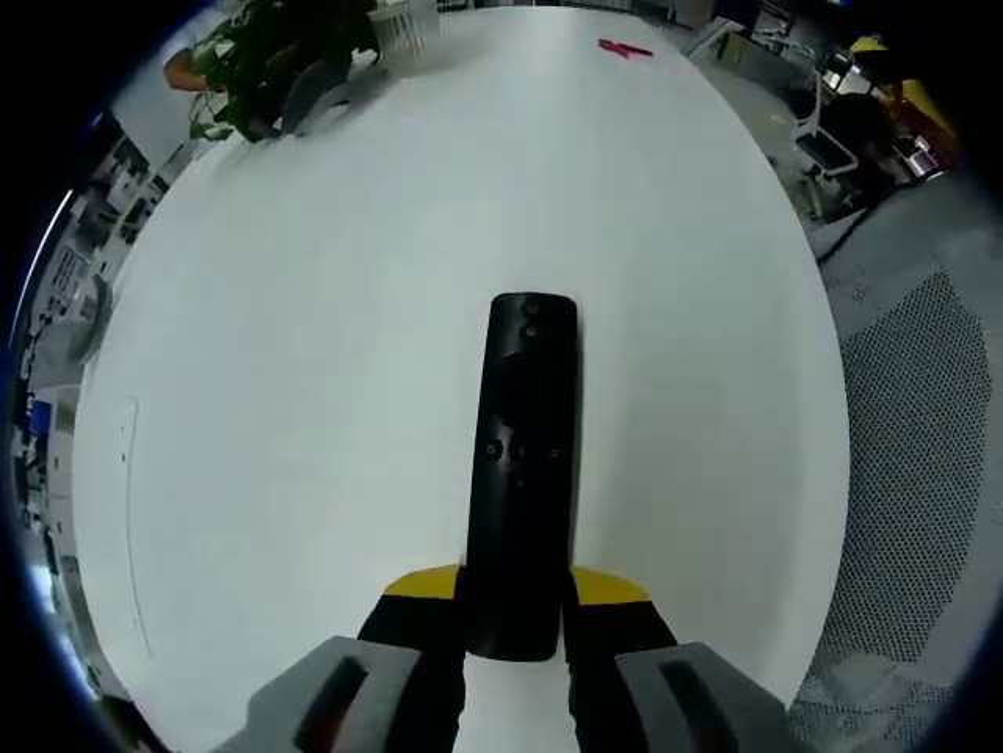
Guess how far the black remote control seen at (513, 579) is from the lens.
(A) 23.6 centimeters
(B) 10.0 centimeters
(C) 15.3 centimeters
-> (B)
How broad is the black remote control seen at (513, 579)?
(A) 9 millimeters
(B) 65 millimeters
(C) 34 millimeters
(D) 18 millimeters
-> (C)
